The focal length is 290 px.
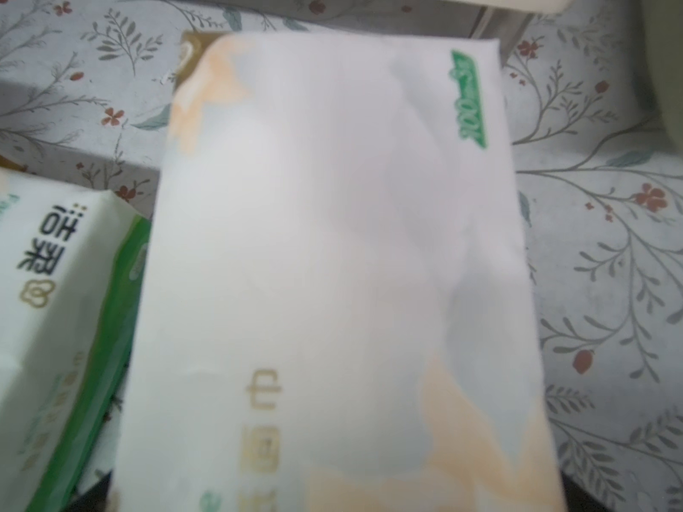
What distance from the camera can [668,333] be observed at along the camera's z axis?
0.140 m

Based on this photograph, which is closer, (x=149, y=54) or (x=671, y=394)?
(x=671, y=394)

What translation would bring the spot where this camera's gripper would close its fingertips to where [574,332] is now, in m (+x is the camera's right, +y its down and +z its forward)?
(0.111, -0.016, 0.043)

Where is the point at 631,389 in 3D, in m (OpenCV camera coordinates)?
(0.130, 0.056, 0.133)

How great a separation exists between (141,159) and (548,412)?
23.4cm

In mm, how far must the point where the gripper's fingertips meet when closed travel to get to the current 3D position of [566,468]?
106

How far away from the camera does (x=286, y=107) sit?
0.225 ft

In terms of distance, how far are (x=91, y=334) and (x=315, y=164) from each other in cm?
10.4

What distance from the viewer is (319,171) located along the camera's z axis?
0.215ft

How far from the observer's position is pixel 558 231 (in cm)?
15.1

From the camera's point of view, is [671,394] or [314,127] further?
[671,394]

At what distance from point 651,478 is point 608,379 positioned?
1.44 inches

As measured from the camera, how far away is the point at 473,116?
7.0 centimetres

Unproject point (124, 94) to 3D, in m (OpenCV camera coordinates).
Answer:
(-0.129, -0.089, 0.165)

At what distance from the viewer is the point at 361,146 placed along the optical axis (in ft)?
0.220

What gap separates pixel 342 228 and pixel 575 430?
14.2cm

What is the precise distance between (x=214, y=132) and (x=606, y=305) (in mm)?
182

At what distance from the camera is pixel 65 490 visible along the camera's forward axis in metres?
0.108

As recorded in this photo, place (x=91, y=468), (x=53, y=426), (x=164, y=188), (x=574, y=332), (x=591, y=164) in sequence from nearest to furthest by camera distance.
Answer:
1. (x=164, y=188)
2. (x=53, y=426)
3. (x=91, y=468)
4. (x=574, y=332)
5. (x=591, y=164)

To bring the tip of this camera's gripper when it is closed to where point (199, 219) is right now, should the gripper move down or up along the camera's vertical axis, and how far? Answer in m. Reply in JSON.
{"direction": "up", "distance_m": 0.057}

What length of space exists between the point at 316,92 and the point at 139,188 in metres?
0.131

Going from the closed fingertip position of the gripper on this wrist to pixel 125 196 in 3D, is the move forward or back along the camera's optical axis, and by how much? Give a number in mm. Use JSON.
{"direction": "forward", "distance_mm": 53}

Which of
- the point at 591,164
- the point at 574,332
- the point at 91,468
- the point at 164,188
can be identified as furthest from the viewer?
the point at 591,164

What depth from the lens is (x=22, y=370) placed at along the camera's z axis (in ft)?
0.260

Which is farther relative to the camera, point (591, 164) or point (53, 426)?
point (591, 164)

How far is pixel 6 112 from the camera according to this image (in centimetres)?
16.0

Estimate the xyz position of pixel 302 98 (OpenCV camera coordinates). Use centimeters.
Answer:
(-1.0, -3.6, 6.9)
